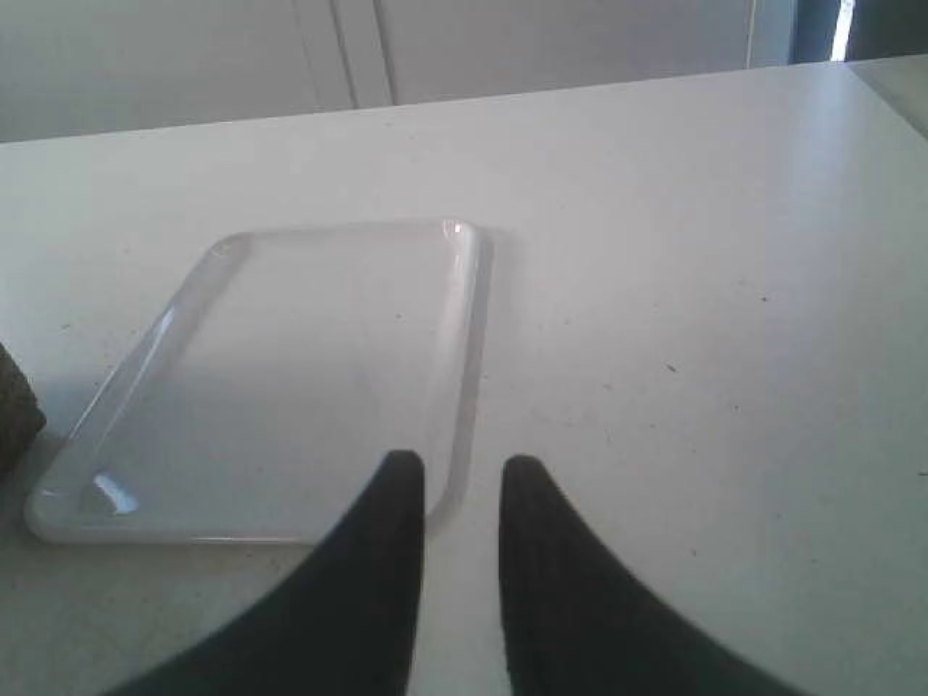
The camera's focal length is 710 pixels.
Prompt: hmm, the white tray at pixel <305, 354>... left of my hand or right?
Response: Should be left.

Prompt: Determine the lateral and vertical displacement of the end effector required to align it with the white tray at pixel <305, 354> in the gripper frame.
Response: Move the gripper 86 millimetres left and 90 millimetres down.

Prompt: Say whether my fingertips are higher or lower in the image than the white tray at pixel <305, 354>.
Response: The fingertips are lower in the image.

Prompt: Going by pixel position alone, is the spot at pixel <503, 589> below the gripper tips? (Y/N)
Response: Y.

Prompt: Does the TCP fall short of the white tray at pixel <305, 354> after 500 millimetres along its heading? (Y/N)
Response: N.

